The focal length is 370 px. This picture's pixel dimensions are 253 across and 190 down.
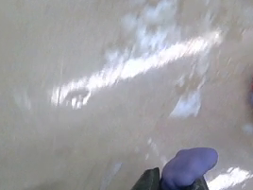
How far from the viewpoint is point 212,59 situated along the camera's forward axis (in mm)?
255

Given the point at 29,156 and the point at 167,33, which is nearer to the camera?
the point at 29,156

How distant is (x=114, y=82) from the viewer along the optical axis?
0.799ft

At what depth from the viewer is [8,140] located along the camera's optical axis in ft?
0.76

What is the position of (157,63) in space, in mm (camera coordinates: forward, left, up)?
(250, -22, 21)

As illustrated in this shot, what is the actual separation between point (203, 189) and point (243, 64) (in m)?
0.16

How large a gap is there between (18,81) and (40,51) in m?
0.02

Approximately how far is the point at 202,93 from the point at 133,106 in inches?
1.91

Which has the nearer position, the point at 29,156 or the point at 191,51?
the point at 29,156

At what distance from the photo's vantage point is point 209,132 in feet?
0.81

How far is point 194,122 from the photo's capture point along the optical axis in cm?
24.7

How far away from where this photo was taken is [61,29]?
0.24 meters

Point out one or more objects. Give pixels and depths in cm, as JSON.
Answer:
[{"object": "small purple plastic bunny figurine", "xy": [187, 169], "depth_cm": 12.1}]

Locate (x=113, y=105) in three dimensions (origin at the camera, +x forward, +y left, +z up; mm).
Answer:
(242, 7, -7)

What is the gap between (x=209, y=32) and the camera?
10.15 inches

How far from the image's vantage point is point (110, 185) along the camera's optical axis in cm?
23.3

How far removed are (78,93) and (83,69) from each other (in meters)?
0.02
